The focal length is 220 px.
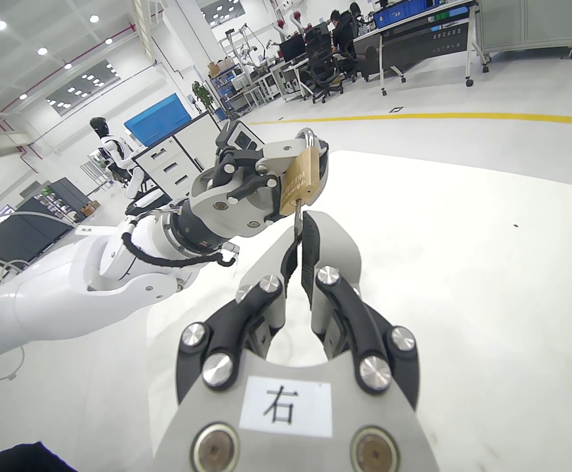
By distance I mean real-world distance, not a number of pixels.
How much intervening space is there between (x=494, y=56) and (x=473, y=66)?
0.936 ft

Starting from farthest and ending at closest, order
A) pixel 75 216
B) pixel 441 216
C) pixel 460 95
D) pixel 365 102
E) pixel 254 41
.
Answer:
pixel 254 41 > pixel 75 216 > pixel 365 102 > pixel 460 95 > pixel 441 216

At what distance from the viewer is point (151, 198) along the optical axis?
233.2cm

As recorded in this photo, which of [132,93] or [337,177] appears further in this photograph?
[132,93]

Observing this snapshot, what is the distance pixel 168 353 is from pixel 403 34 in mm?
3180

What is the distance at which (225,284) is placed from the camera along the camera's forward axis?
401 millimetres

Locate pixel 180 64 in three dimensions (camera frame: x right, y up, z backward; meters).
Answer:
(-2.812, 4.072, -5.302)

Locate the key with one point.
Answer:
[296,216]

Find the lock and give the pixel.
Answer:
[301,178]

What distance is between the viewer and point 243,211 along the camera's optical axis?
0.18 meters

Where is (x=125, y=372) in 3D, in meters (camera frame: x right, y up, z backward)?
(-0.977, -0.910, -1.156)

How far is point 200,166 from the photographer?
5.571 feet

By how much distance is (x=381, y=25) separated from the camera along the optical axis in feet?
7.05

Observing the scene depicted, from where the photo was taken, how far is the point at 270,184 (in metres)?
0.17

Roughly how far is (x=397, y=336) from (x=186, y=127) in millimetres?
1856

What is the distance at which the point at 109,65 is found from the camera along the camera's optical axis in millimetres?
4754

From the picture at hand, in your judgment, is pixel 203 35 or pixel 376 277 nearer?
pixel 376 277

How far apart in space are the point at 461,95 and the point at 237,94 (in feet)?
16.82

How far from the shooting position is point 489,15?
1755 millimetres
